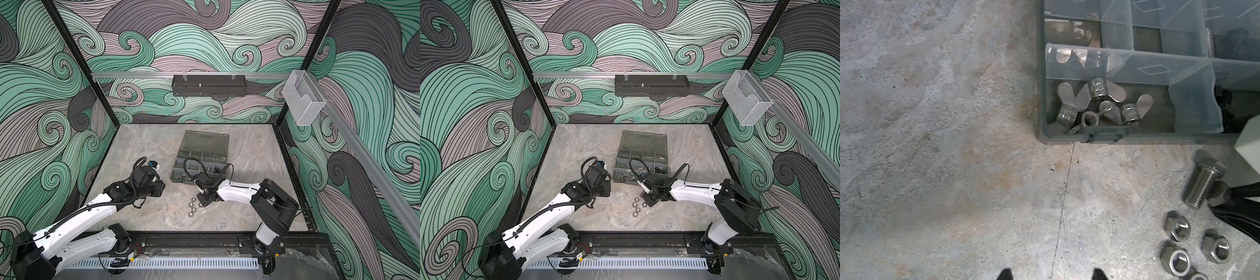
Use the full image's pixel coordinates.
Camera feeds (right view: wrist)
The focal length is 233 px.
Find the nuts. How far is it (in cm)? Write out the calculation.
Position in the image: (1177, 259)
Edge pixels: (1169, 273), (1181, 248)
Apparent size = √((1181 - 1169)² + (273 - 248)²) = 28 px
Actual size ≈ 2.5 cm
Distance from the camera = focal length × actual size / apparent size = 233 × 2.5 / 28 = 20.8 cm
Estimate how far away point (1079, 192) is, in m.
0.225
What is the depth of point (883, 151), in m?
0.197
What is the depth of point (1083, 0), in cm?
22.2
